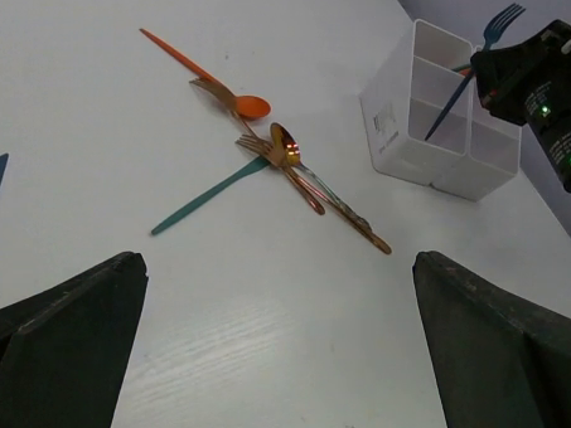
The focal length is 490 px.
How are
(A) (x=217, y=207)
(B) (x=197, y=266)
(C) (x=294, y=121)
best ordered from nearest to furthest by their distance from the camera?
(B) (x=197, y=266), (A) (x=217, y=207), (C) (x=294, y=121)

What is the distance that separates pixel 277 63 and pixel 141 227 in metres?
0.32

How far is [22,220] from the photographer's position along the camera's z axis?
39.1cm

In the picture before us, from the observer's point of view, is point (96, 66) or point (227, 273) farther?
point (96, 66)

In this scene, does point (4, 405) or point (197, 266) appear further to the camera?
point (197, 266)

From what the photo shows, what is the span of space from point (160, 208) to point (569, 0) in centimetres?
71.4

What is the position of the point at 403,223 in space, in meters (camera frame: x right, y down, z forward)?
(0.144, 0.011, 0.598)

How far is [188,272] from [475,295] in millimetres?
353

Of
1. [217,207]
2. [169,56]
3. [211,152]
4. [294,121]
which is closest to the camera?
[217,207]

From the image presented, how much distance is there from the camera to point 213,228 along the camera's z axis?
46.9cm

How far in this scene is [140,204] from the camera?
0.45m

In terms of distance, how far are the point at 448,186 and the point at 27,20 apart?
529 millimetres

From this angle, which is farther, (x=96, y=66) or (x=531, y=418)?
(x=96, y=66)

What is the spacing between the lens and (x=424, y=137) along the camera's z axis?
626 millimetres

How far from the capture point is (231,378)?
1.318 feet

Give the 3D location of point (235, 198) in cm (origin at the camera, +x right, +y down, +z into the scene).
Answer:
(-5.1, -1.6, 49.9)

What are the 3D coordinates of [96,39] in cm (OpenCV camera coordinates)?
(-20.3, -18.7, 52.7)

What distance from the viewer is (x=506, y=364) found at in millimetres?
87

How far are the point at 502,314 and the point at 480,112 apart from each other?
616 millimetres

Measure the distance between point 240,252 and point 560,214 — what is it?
61.3 cm

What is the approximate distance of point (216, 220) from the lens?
474mm

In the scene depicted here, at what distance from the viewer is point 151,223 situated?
1.451 ft

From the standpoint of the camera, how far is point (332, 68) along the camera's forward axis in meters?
0.70
